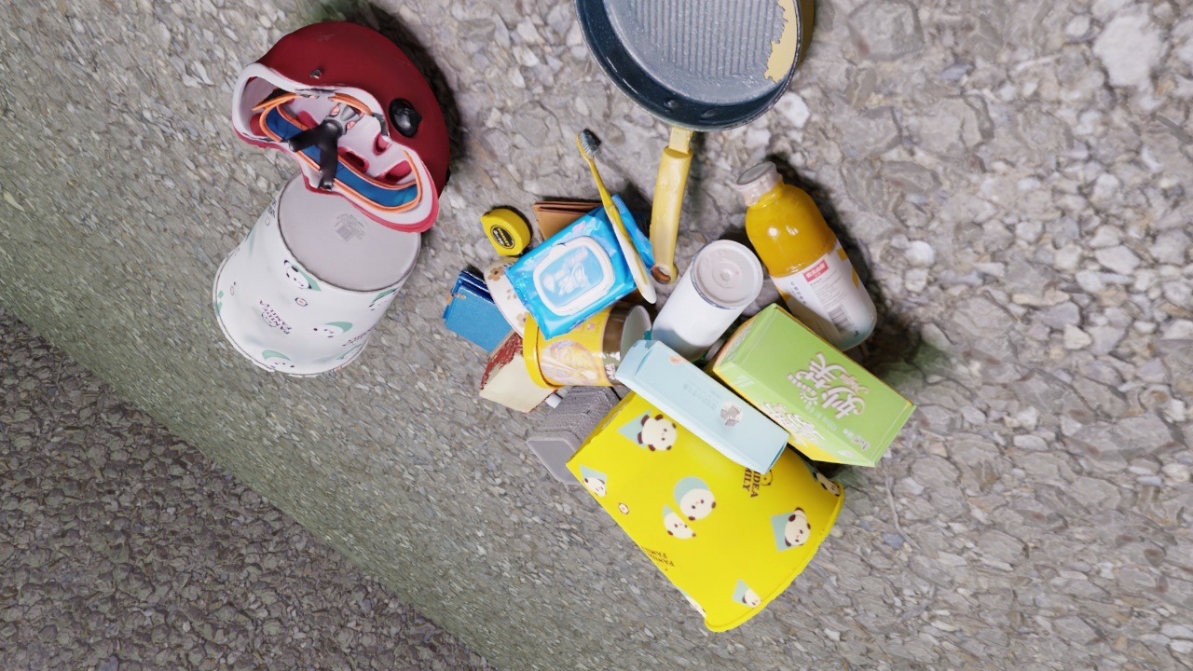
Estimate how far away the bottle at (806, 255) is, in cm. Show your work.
Edge pixels: (752, 167), (855, 347)
Real size parallel to the image plane ≈ 18.8 cm
Apparent size = √((855 − 752)² + (347 − 167)²) = 207 px
Focal length ≈ 860 px
Distance from the camera = focal length × real size / apparent size = 860 × 18.8 / 207 = 78.1 cm
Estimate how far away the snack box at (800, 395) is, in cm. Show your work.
Edge pixels: (731, 335), (887, 449)
Real size parallel to the image plane ≈ 19.1 cm
Apparent size = √((887 − 731)² + (449 − 335)²) = 193 px
Distance from the camera = focal length × real size / apparent size = 860 × 19.1 / 193 = 85.1 cm
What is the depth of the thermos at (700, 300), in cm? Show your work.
Edge pixels: (746, 246), (677, 352)
Real size parallel to the image plane ≈ 12.8 cm
Apparent size = √((746 − 677)² + (352 − 246)²) = 126 px
Distance from the camera = focal length × real size / apparent size = 860 × 12.8 / 126 = 87.4 cm
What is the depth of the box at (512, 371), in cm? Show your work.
Edge pixels: (494, 348), (534, 409)
Real size parallel to the image plane ≈ 9.8 cm
Apparent size = √((534 − 494)² + (409 − 348)²) = 73 px
Distance from the camera = focal length × real size / apparent size = 860 × 9.8 / 73 = 115.5 cm
